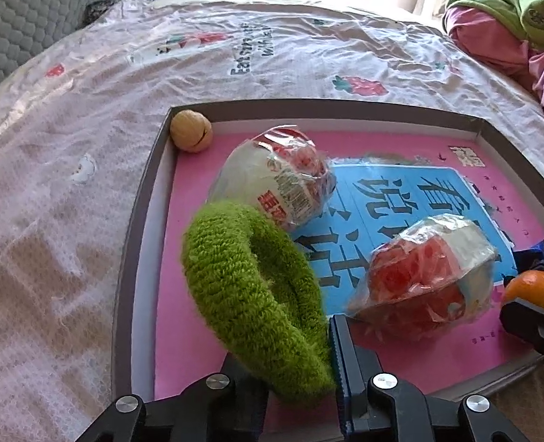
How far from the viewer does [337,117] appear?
24.0 centimetres

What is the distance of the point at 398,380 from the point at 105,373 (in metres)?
0.123

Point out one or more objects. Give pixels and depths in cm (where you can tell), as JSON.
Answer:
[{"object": "walnut", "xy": [191, 131], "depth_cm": 20.3}, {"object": "shallow grey-rimmed tray", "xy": [141, 223], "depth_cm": 14.4}, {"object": "fuzzy green ring", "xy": [251, 297]}]

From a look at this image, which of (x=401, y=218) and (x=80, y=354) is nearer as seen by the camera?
(x=80, y=354)

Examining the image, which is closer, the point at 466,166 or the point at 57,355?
the point at 57,355

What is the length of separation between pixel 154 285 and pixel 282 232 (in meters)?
0.070

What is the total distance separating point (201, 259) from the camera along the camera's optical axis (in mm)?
78

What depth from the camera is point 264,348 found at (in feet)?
0.228

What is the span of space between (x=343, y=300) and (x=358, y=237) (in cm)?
4.3

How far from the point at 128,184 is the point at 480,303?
0.219m

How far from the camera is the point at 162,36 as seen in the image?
16.79 inches

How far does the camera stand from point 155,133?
0.239 m

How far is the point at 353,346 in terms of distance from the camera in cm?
9.2

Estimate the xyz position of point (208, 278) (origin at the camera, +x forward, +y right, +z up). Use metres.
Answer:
(0.074, -0.016, -0.014)

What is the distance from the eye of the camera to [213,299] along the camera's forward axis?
0.072 metres

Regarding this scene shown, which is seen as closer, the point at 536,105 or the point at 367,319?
the point at 367,319

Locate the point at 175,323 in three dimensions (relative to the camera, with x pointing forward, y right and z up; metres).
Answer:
(0.130, -0.046, -0.046)

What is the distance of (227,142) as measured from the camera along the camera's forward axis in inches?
8.94
